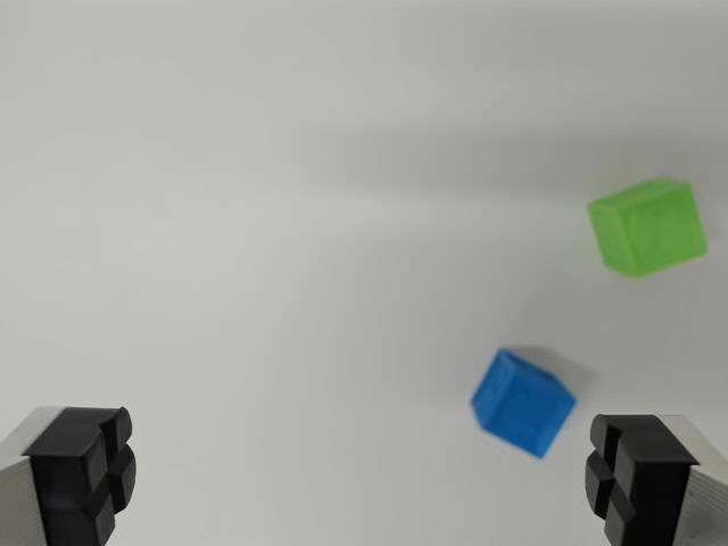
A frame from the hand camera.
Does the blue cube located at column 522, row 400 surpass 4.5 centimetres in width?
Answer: yes
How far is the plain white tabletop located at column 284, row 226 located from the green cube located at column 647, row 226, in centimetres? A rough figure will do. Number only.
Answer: 27
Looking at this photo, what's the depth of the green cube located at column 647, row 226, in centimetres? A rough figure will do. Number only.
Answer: 41
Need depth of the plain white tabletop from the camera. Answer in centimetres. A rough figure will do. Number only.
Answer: 47
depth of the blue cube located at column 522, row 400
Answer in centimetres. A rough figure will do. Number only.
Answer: 44
